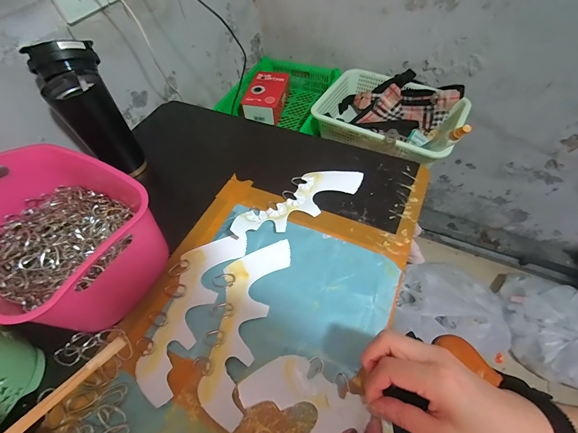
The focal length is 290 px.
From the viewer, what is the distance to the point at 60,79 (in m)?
0.43

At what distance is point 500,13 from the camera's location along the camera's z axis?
2.284 feet

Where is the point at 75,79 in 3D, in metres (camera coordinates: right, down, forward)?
(-0.327, -0.210, 0.442)

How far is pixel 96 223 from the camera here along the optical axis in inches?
16.72

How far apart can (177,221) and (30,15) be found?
0.38 m

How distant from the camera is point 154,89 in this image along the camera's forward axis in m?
0.65

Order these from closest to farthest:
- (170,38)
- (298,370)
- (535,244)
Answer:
(298,370)
(170,38)
(535,244)

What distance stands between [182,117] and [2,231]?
0.38 m

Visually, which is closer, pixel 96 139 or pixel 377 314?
pixel 377 314

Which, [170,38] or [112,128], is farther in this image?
[170,38]

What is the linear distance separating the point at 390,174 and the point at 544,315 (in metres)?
0.88

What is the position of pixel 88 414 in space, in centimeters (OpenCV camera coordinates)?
(-22.2, 21.8, 31.9)

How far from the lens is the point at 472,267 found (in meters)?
1.26

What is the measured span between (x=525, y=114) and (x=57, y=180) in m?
1.19

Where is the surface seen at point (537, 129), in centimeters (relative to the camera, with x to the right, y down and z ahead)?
(77.9, -27.1, 90.4)

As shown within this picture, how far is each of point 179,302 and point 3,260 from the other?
8.89 inches

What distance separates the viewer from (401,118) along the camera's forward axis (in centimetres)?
87.2

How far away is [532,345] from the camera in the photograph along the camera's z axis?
95.2 cm

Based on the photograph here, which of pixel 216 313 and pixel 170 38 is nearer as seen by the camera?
pixel 216 313

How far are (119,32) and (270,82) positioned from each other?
47.4cm

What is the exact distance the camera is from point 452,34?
2.466 feet

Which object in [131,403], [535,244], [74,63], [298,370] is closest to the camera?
[298,370]

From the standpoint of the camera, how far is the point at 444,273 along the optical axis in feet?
3.54
